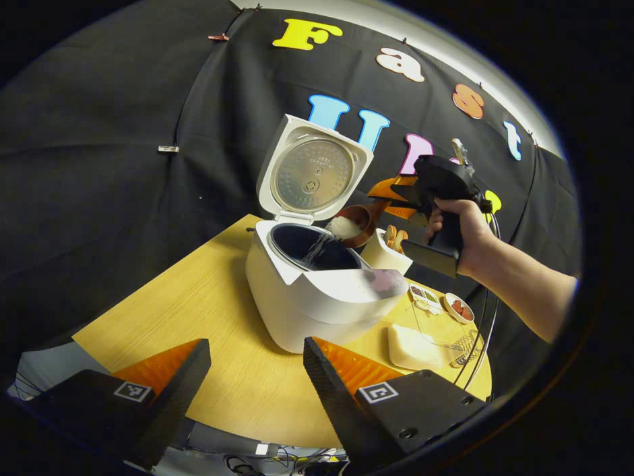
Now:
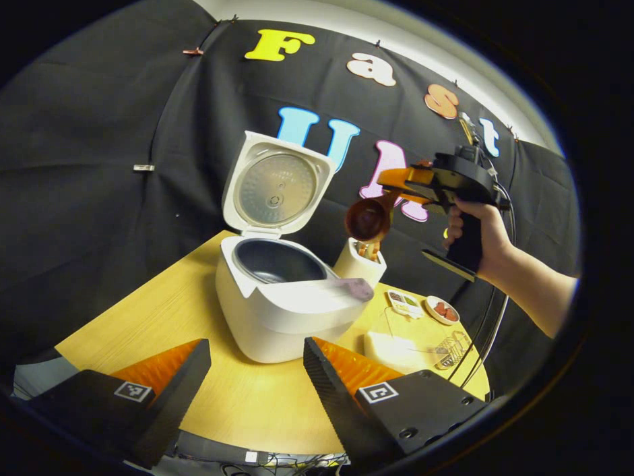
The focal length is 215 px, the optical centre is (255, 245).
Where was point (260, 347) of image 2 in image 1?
[294, 336]
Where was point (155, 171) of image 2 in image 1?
[180, 153]
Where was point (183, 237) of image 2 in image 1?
[206, 220]
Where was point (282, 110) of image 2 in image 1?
[312, 98]
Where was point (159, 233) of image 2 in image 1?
[182, 216]
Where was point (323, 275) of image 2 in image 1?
[356, 264]
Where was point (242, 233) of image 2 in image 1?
[275, 217]
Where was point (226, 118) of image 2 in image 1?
[254, 103]
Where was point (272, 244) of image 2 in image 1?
[305, 230]
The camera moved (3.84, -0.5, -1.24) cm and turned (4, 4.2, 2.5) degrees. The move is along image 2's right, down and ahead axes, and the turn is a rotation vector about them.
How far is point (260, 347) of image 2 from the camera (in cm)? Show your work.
Match in image 1: (294, 336)
Lens distortion: too large to triangulate
Estimated depth ≈ 29.8 cm
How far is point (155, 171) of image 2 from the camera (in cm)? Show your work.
Match in image 1: (180, 153)
Lens distortion: too large to triangulate
Estimated depth ≈ 80.5 cm
